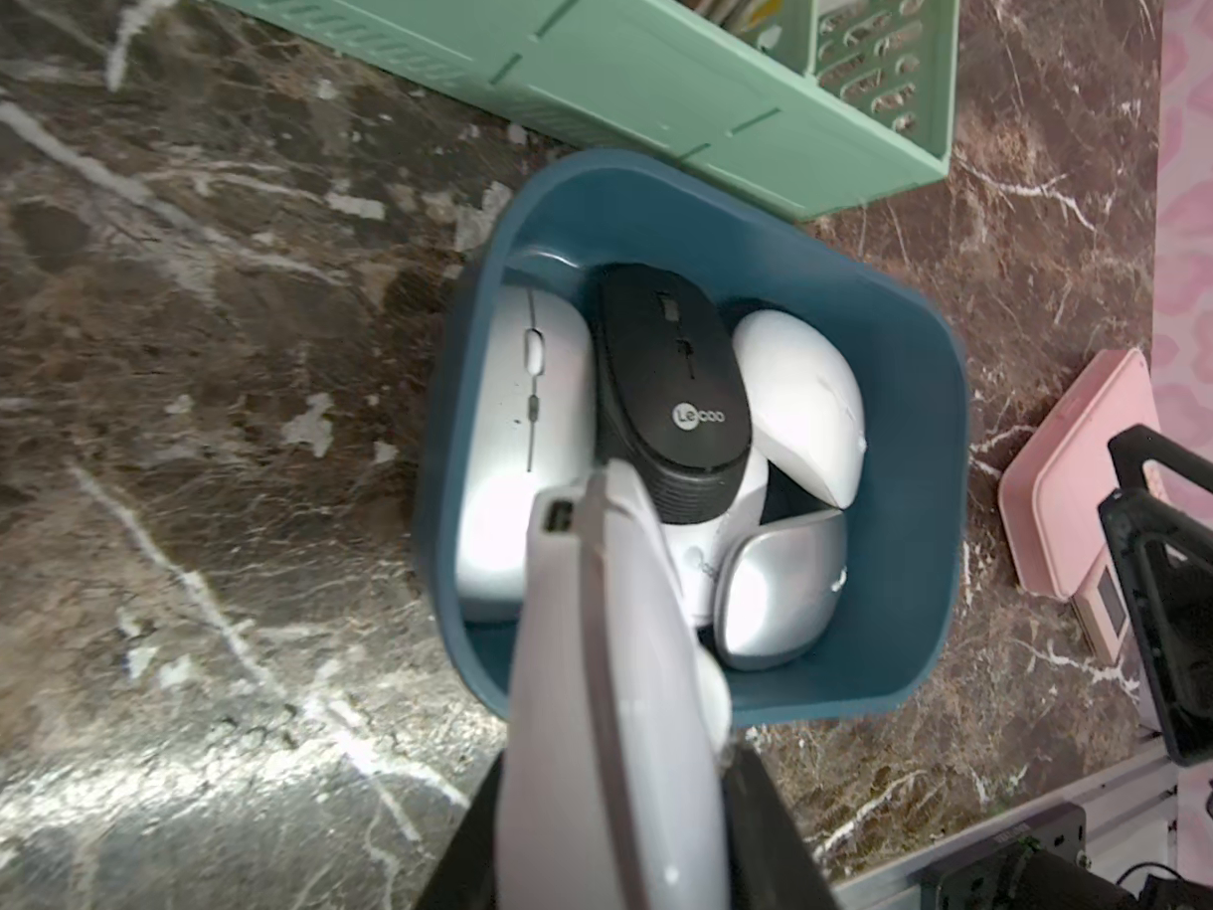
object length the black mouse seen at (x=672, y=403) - 95mm
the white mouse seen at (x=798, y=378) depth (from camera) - 286mm
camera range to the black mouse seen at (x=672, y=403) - 241mm
